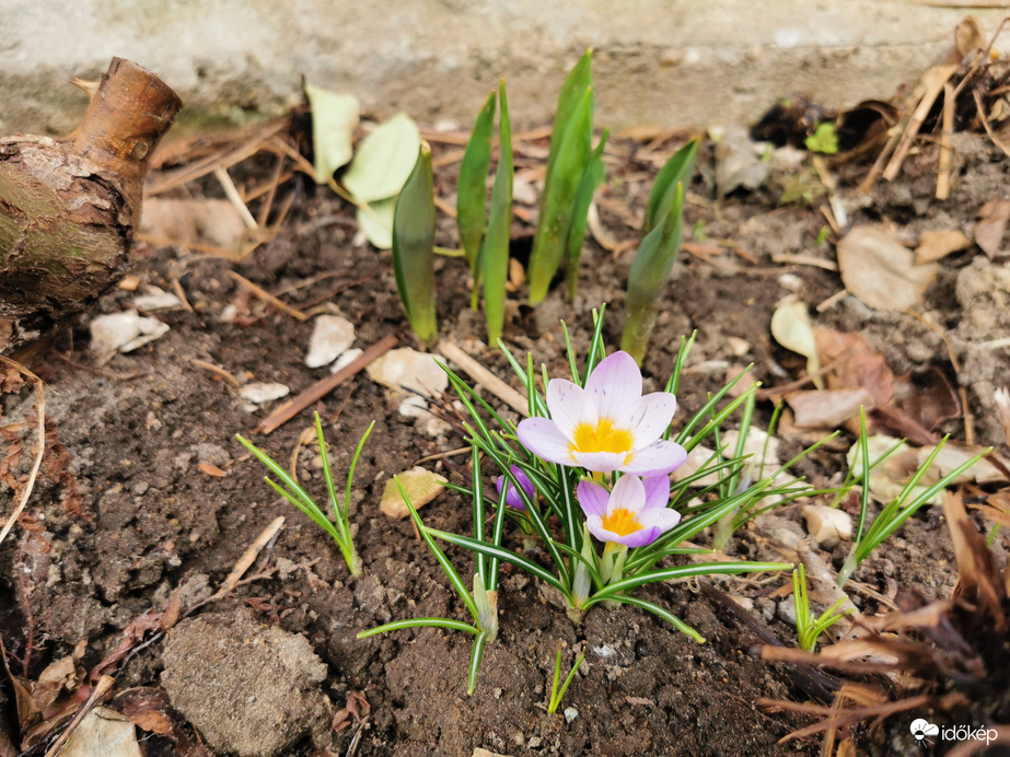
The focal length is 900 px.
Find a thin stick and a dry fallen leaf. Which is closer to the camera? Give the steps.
Thin stick: pixel (325, 385), depth ≈ 37.3 cm
Dry fallen leaf: pixel (882, 270), depth ≈ 42.4 cm
Compare the depths: 37.3 < 42.4
Closer: thin stick
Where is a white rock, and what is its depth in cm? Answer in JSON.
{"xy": [124, 332], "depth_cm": 35.7}
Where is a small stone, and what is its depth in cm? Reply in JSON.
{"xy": [409, 372], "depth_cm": 38.1}
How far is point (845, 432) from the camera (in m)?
0.376
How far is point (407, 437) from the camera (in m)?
0.359
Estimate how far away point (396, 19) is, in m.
0.462
